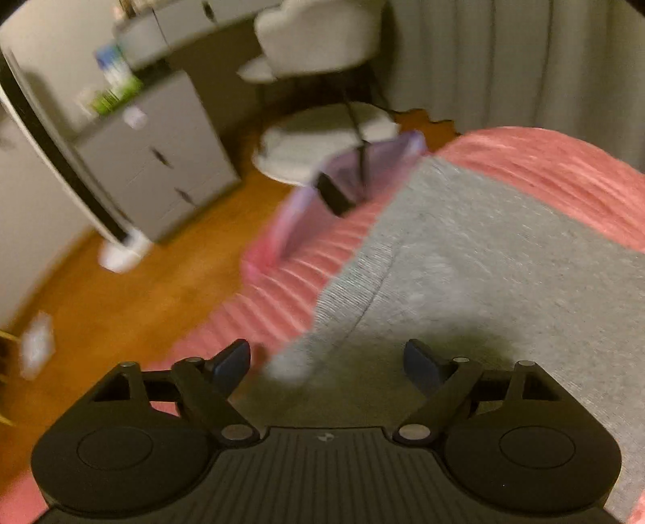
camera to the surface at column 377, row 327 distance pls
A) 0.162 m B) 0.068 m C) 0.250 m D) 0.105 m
A) 0.162 m
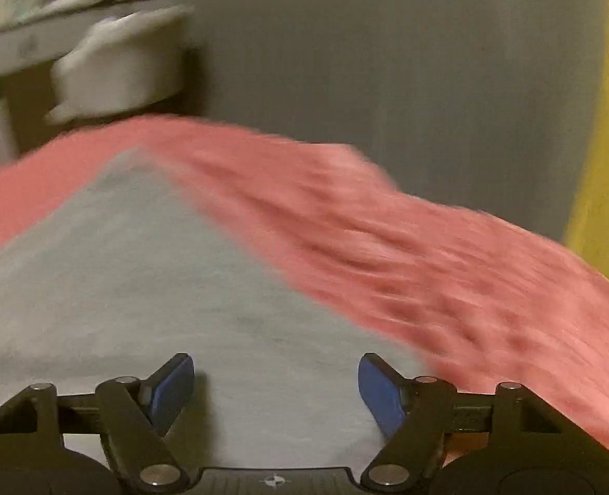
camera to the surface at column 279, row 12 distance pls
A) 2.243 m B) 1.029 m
B) 1.029 m
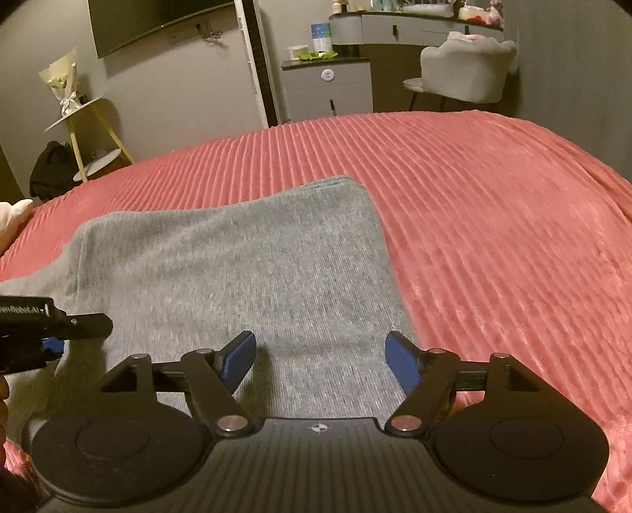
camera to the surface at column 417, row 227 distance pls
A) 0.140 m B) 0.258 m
B) 0.258 m
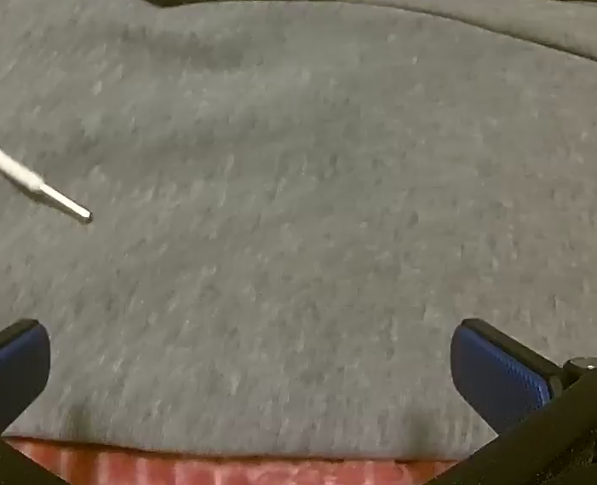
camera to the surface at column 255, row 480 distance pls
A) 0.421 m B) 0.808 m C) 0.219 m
C) 0.219 m
